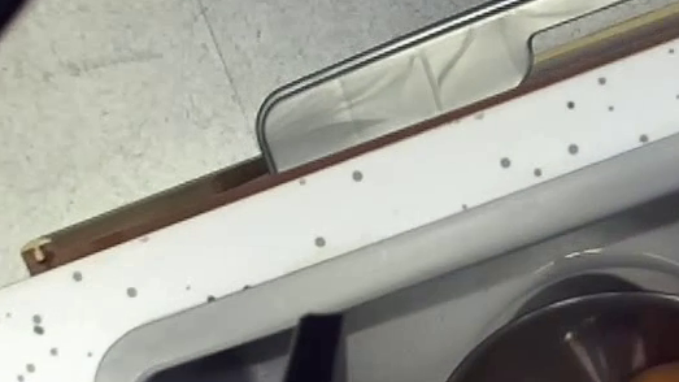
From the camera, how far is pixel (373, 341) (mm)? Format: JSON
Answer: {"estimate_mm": 350}
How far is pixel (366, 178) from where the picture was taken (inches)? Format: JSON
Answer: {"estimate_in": 11.3}
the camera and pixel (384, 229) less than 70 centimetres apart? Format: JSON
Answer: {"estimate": true}
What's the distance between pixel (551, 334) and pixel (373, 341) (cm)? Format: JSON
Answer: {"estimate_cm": 7.2}
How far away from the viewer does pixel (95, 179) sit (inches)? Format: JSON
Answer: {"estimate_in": 37.5}
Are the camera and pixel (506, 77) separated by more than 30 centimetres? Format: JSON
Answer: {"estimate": true}
